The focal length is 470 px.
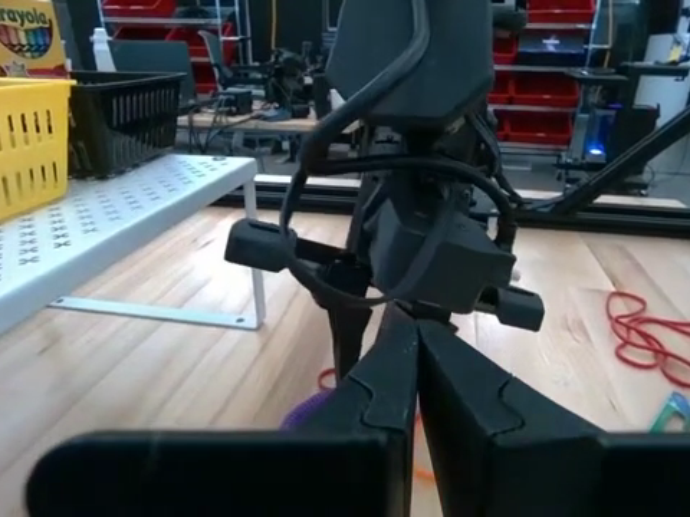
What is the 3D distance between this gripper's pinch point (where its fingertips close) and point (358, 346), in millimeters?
153

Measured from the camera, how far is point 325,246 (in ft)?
0.85

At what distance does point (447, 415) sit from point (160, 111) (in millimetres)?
308

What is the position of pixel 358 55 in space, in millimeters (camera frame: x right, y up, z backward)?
(5, 76, -174)

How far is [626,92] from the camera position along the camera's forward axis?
10.382 feet

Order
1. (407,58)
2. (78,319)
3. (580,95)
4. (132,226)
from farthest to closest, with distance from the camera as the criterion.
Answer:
(580,95) > (78,319) > (132,226) > (407,58)

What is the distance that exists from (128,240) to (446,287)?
0.465ft

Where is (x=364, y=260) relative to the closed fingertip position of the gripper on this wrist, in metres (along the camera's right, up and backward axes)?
(-0.007, 0.019, -0.136)

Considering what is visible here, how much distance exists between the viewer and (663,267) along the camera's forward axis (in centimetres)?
47.8

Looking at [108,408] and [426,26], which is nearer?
[426,26]

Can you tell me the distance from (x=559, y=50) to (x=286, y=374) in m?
3.79

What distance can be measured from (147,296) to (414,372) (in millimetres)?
407

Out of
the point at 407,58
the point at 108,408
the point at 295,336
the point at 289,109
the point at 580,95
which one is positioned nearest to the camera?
the point at 407,58

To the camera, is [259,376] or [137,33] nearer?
[259,376]

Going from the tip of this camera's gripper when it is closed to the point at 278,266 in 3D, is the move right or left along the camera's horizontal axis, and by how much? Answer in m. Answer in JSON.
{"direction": "left", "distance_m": 0.050}

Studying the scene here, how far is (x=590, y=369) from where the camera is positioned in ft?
1.07

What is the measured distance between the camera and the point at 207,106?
2115 mm

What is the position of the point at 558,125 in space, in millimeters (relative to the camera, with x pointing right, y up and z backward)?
(1647, 1026, -3485)

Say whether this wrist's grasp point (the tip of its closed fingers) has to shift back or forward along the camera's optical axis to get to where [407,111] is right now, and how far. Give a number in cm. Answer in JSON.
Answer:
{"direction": "forward", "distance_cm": 6.6}

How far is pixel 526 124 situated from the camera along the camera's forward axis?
3.55 meters

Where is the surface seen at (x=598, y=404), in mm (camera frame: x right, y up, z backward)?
(167, -96, -293)

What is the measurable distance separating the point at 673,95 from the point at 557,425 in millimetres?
4097

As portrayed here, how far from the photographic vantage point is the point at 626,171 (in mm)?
547

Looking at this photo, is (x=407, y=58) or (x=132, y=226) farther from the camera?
(x=132, y=226)

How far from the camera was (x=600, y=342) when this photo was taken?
14.01 inches

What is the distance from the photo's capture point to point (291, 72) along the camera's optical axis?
2.05m

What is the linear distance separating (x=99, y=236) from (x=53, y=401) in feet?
0.57
